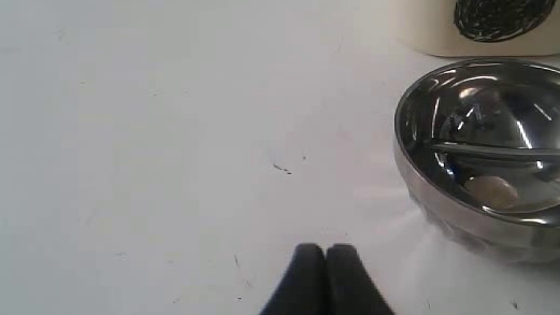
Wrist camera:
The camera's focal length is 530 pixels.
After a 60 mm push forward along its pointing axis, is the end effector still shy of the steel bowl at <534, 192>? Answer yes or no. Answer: yes
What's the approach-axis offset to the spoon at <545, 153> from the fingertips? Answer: 13.7 cm
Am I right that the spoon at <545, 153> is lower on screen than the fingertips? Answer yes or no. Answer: no
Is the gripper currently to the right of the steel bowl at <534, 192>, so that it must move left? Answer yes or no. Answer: no
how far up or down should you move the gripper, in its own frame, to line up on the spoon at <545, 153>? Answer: down: 2.3 cm
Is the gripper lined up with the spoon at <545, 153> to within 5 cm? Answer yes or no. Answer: no
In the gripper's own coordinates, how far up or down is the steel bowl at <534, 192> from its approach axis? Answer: down: 4.2 cm
